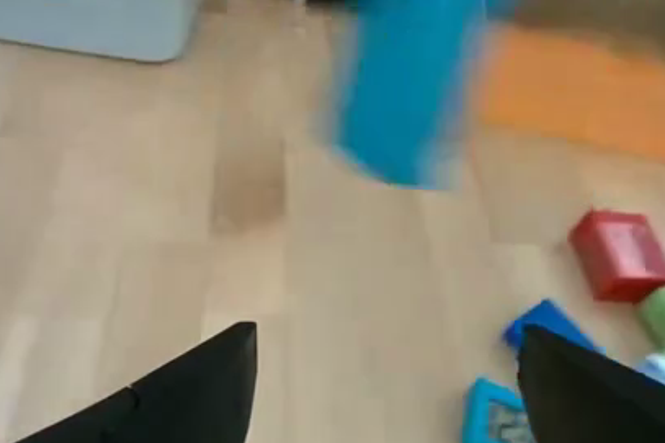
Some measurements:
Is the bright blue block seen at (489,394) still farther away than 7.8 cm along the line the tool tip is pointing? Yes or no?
Yes.
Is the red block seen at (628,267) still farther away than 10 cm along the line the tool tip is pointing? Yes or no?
Yes.
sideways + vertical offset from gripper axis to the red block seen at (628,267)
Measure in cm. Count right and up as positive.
16.9, -6.3
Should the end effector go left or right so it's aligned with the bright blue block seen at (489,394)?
right
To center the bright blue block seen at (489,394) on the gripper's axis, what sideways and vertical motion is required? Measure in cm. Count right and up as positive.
6.7, -10.4
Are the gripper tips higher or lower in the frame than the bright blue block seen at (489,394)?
Higher.
